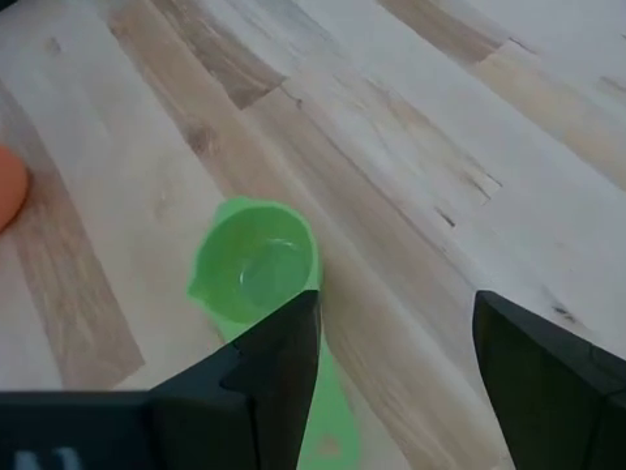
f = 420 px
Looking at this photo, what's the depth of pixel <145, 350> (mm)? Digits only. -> 251
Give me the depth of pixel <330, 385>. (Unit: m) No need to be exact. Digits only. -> 0.19
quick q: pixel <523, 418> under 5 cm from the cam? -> no
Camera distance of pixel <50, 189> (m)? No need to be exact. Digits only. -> 0.33
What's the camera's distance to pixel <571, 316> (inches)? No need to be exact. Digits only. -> 8
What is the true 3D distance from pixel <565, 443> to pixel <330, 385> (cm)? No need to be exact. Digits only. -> 13
